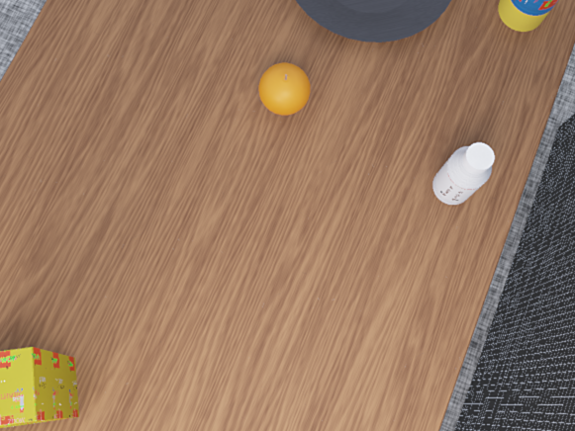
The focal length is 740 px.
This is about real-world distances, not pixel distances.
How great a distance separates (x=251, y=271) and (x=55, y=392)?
0.249 meters

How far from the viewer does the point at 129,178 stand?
0.863 m

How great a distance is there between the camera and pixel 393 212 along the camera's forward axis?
34.23 inches

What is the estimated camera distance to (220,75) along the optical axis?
900 millimetres

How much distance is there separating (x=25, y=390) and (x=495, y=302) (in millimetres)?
1360

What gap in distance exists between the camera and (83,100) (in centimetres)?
88.3

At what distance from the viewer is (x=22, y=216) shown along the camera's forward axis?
84.5 centimetres

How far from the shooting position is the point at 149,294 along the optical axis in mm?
831

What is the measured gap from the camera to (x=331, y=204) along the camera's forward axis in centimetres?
86.8

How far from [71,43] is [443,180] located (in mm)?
477

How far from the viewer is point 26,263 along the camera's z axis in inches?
32.77

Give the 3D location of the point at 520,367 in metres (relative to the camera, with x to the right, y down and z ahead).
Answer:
(0.458, 0.299, 1.445)

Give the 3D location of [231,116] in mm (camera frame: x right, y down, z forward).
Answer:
(-68, -120, 888)

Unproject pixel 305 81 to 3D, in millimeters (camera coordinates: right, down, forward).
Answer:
(21, -155, 853)

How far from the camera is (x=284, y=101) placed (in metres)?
0.846
